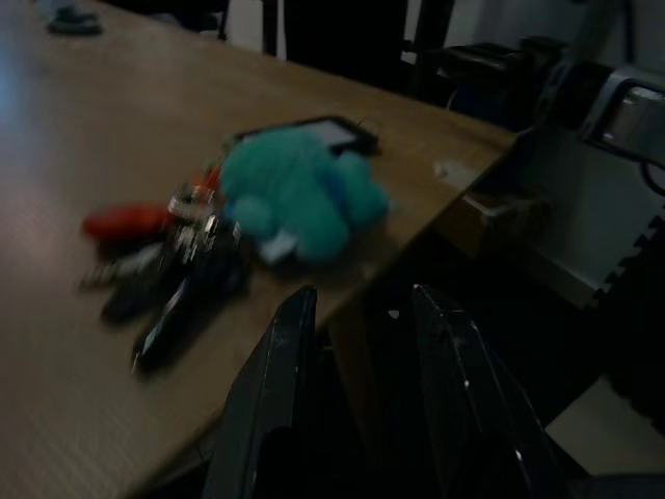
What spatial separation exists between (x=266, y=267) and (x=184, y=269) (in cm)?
4.1

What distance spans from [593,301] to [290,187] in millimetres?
1193

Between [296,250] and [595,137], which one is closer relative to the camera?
[296,250]

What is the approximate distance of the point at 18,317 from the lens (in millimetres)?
183

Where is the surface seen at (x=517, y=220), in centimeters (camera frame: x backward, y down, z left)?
(-118.1, -8.8, -51.6)

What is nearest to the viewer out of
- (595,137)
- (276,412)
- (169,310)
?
(276,412)

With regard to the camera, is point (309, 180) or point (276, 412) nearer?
point (276, 412)

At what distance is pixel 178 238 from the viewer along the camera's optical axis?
21.3cm

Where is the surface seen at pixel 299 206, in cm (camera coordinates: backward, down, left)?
(-21.7, -2.3, 1.8)

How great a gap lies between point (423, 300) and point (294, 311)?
3.3 cm

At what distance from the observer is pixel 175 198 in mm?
247

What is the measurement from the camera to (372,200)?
0.23m

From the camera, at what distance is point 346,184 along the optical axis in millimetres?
228

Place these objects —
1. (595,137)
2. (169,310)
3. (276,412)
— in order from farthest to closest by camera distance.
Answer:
(595,137)
(169,310)
(276,412)

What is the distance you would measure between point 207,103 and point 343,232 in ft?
0.86

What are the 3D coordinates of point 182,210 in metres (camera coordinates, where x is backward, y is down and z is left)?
(-0.238, -0.024, 0.086)

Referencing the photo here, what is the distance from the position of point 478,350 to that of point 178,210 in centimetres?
20.0

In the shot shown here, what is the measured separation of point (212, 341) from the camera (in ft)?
0.60

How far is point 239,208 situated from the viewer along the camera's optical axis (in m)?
0.23

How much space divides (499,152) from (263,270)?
10.36 inches

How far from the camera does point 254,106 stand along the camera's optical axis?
16.31 inches

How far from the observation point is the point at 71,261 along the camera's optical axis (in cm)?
21.5

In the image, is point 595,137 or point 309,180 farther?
point 595,137
